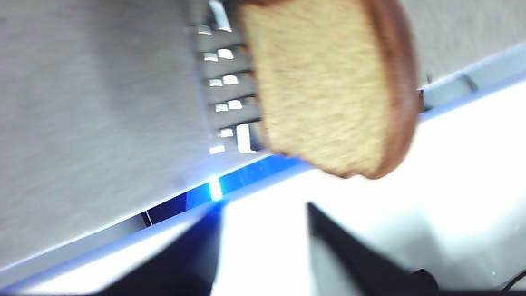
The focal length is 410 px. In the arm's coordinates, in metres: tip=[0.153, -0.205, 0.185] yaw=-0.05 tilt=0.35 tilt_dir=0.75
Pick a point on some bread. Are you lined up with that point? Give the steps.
Bread: pixel (329, 43)
Spot straight below the gripper: (205, 141)
Gap right in the image ≈ 0.052 m
Gap up in the image ≈ 0.063 m
Image right, in the arm's axes = (cos(yaw), sin(yaw)) = (cos(-0.05), sin(-0.05)) = (0.999, -0.050)
Image up, in the arm's axes = (-sin(yaw), cos(yaw)) = (0.050, 0.999)
Move = gap right · image right + gap up · image up = 0.052 · (0.999, -0.050) + 0.063 · (0.050, 0.999) = (0.055, 0.060) m
New position = tip + move = (0.153, -0.205) + (0.055, 0.060) = (0.208, -0.145) m
Distance to move = √(0.055² + 0.060²) = 0.081 m
Lined up (within 0.02 m)? 0.081 ≥ 0.02, so no
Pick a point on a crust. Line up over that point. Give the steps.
Crust: pixel (386, 13)
Spot straight below the gripper: (205, 141)
Gap right in the image ≈ 0.064 m
Gap up in the image ≈ 0.071 m
Image right, in the arm's axes = (cos(yaw), sin(yaw)) = (cos(-0.05), sin(-0.05)) = (0.999, -0.050)
Image up, in the arm's axes = (-sin(yaw), cos(yaw)) = (0.050, 0.999)
Move = gap right · image right + gap up · image up = 0.064 · (0.999, -0.050) + 0.071 · (0.050, 0.999) = (0.067, 0.068) m
New position = tip + move = (0.153, -0.205) + (0.067, 0.068) = (0.220, -0.137) m
Distance to move = √(0.067² + 0.068²) = 0.095 m
Lined up before moving (within 0.02 m)? 0.095 ≥ 0.02, so no
